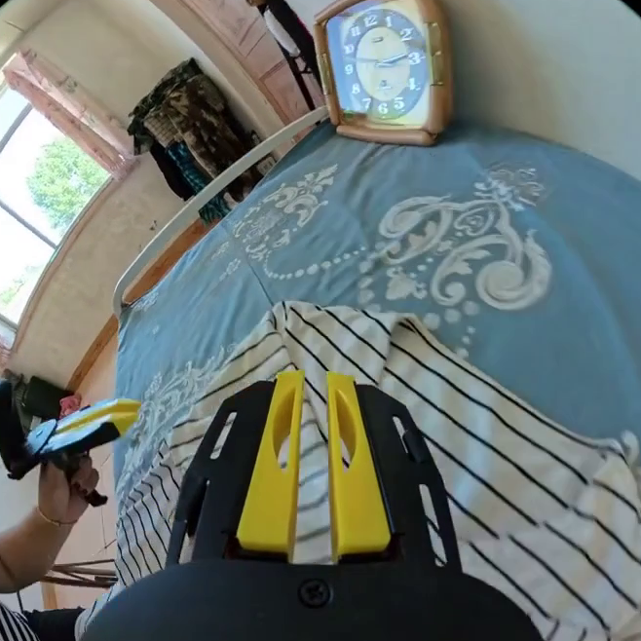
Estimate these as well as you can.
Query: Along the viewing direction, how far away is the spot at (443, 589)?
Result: 0.033 m
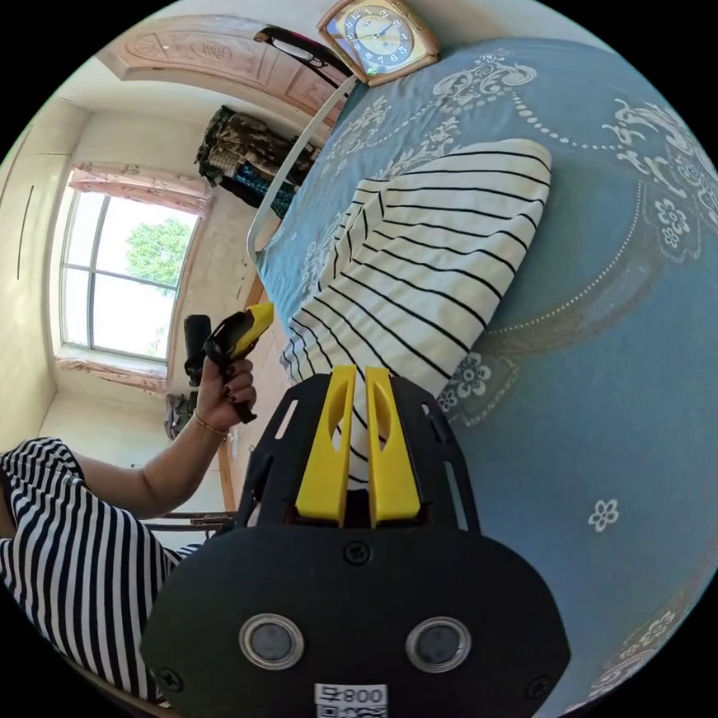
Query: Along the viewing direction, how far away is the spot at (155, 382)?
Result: 2.706 m
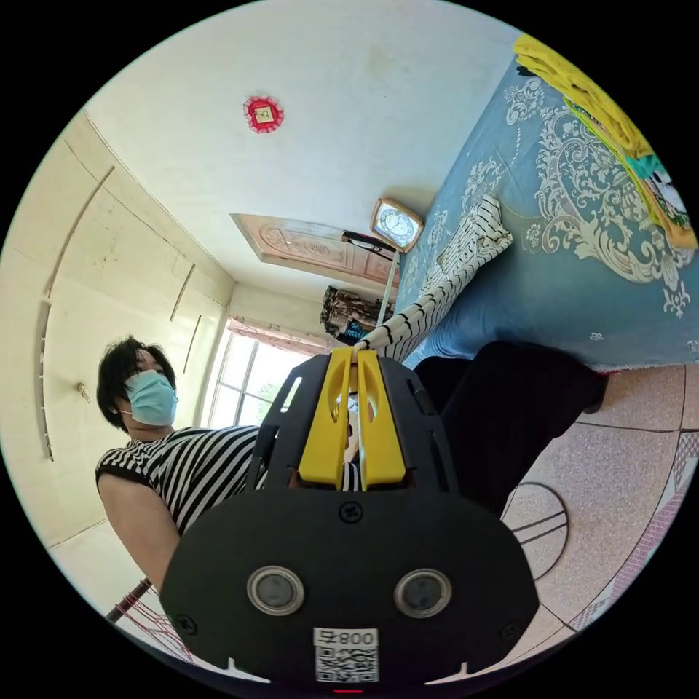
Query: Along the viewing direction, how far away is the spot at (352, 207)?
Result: 1.320 m
